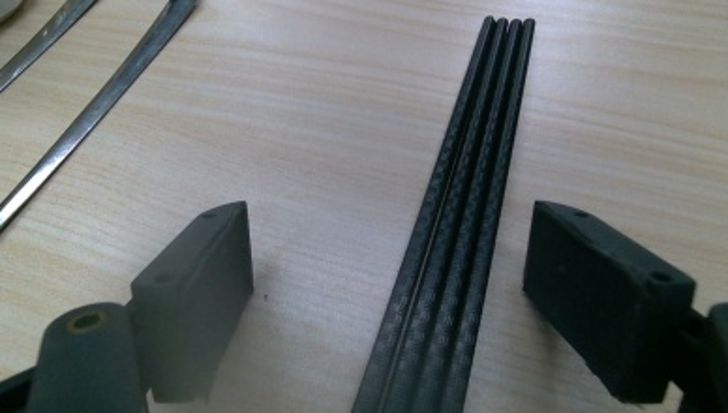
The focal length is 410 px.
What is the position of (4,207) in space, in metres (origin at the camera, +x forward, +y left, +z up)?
(0.114, 0.104, 0.000)

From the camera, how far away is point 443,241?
0.109 meters

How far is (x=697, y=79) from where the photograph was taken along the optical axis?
14.3 centimetres

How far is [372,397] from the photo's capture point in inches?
3.59

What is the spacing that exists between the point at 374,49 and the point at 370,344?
0.103 meters

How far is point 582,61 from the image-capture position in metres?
0.147

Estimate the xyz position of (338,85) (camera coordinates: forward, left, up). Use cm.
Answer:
(13.9, 0.9, 4.2)

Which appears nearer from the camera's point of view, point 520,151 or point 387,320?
point 387,320

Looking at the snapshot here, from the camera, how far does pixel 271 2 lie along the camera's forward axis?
16.1cm

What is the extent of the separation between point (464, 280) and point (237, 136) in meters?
0.081

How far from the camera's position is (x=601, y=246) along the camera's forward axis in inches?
2.79

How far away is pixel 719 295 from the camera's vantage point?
0.106m

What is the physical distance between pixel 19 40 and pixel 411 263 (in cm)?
16.8

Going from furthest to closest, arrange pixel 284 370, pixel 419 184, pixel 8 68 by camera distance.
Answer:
pixel 8 68 > pixel 419 184 > pixel 284 370

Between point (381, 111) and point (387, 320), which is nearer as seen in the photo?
point (387, 320)

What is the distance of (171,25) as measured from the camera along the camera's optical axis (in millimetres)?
153

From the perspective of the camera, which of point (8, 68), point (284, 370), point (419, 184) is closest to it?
point (284, 370)

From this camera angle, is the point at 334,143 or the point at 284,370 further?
the point at 334,143

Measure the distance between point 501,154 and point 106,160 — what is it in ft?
0.397

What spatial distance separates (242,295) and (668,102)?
0.485 ft

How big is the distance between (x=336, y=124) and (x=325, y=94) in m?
0.014

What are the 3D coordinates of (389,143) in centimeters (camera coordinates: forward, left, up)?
(12.7, -0.8, 2.0)

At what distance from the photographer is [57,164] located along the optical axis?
12.2cm
